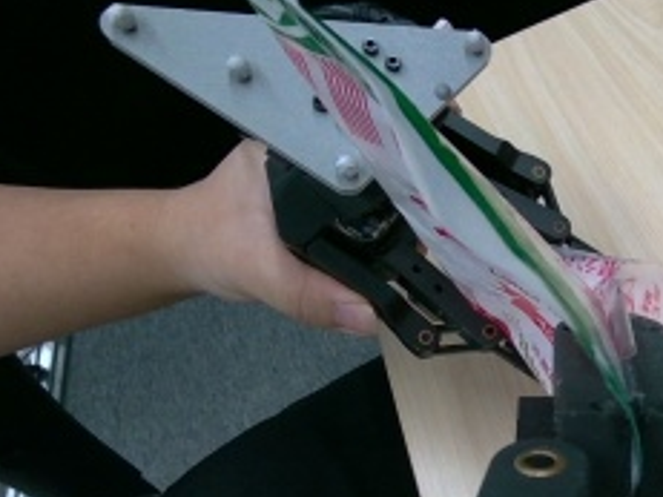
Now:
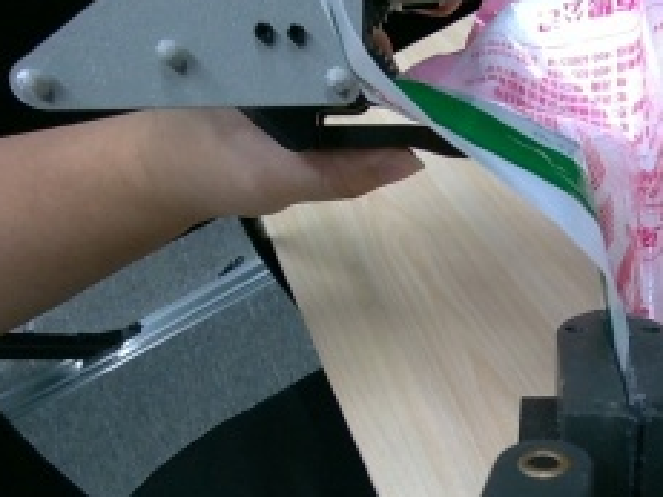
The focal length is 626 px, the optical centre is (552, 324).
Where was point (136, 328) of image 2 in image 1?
hidden
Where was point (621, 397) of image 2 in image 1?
on the gripper
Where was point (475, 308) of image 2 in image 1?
hidden
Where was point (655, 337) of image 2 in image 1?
on the gripper
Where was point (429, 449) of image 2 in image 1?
out of view
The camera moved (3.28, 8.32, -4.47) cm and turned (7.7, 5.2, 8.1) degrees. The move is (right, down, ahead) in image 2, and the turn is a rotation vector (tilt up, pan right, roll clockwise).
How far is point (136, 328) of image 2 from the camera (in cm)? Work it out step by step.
Same point in image 1: hidden, so can't triangulate
Estimated depth ≈ 130.0 cm
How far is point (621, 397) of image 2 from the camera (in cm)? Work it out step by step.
Same point in image 1: it moves with the camera, so can't triangulate
Estimated depth ≈ 8.7 cm
